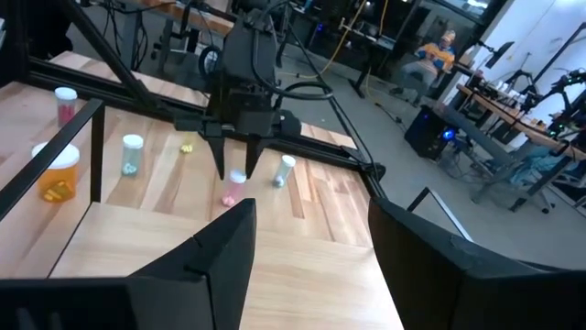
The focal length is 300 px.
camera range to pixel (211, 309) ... 0.06 metres
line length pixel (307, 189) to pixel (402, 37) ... 4.27 metres
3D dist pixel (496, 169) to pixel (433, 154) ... 0.64 metres
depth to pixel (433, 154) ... 3.32 metres
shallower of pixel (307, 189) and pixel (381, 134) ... pixel (307, 189)
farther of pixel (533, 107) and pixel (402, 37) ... pixel (402, 37)
